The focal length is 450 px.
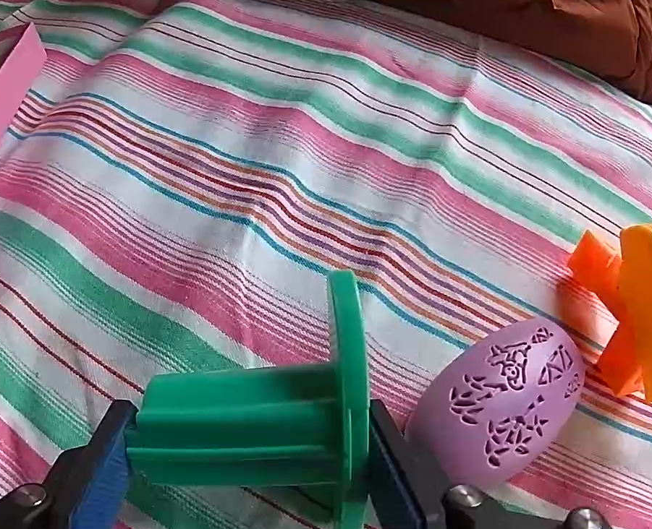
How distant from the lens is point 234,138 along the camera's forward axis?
0.642 ft

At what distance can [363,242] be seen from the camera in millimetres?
173

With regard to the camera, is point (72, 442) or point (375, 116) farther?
point (375, 116)

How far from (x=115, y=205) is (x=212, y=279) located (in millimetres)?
55

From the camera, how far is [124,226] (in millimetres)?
162

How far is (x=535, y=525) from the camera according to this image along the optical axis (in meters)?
0.073

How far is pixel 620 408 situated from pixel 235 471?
15.7cm

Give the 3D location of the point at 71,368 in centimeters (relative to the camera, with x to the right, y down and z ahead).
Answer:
(-8.5, 3.5, 12.9)

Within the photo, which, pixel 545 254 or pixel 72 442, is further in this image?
pixel 545 254

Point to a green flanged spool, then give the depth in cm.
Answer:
(256,422), 9.4 cm

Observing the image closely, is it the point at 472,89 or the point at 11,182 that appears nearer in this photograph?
the point at 11,182

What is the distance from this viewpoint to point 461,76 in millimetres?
248

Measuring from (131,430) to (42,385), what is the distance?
0.188 feet

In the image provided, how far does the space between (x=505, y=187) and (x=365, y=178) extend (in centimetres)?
7.1

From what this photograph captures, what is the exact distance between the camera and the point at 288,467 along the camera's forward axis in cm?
9.4

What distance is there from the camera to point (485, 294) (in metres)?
0.169

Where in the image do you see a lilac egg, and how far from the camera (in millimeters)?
(502,400), 120 millimeters

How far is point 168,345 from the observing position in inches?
5.45

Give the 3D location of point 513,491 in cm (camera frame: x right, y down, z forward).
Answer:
(6.8, 7.5, 12.9)
